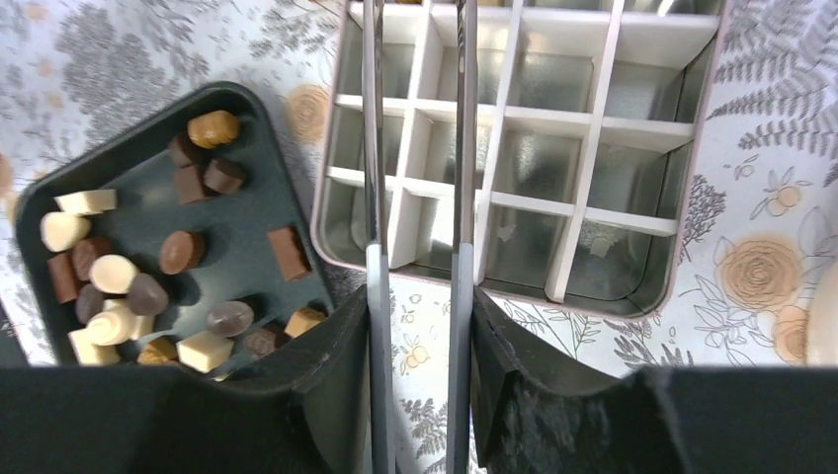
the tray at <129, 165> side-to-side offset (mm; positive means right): -226
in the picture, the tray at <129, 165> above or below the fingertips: above
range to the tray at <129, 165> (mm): 327
